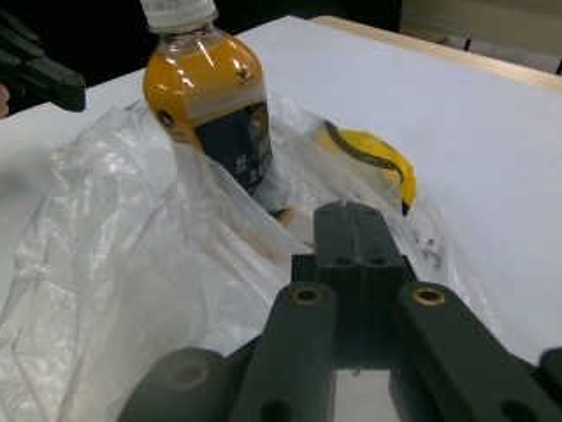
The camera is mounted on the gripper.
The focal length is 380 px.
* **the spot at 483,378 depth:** 4.8 centimeters
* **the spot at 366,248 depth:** 8.5 centimeters
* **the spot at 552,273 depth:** 21.1 centimeters
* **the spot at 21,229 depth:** 34.2 centimeters
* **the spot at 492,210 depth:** 25.5 centimeters
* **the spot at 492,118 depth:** 33.1 centimeters
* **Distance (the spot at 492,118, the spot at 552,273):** 17.3 centimeters
